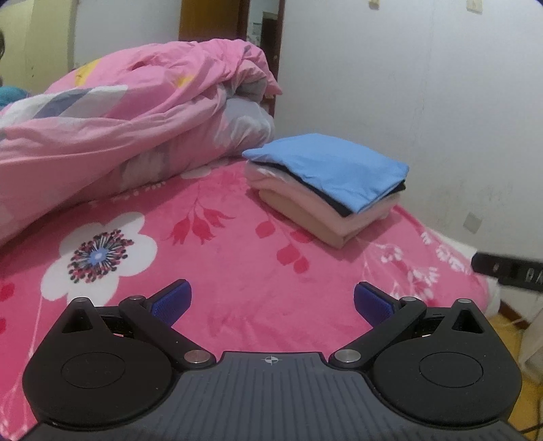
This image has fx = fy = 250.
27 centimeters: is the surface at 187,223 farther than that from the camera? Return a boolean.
True
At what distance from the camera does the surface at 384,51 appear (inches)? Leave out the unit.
40.8
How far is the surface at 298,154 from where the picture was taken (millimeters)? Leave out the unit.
456
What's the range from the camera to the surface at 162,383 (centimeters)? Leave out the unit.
4.8
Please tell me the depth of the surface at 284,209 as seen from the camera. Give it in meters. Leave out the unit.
0.519
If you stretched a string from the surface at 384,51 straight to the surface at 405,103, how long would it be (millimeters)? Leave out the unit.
320
